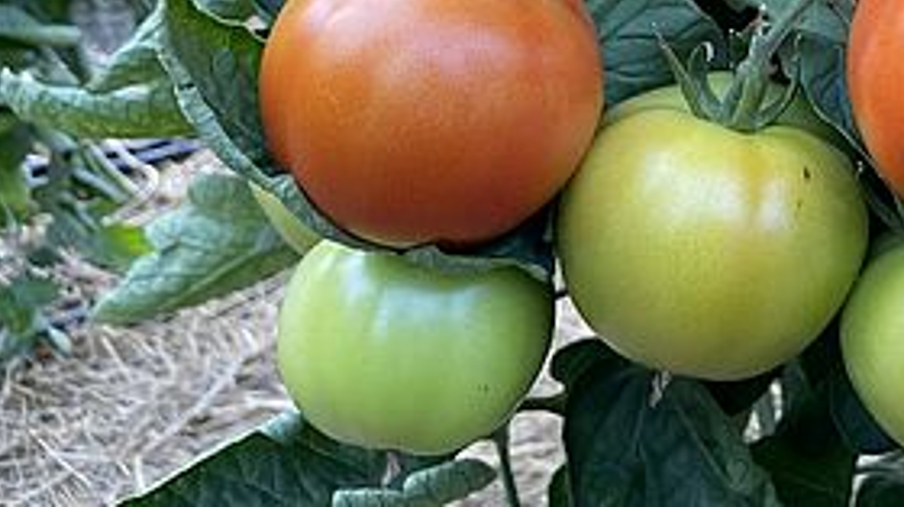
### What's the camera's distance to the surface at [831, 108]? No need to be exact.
Approximately 617mm.

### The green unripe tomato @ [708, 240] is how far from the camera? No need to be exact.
Approximately 585mm.

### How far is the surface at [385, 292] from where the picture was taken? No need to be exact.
Approximately 611mm.

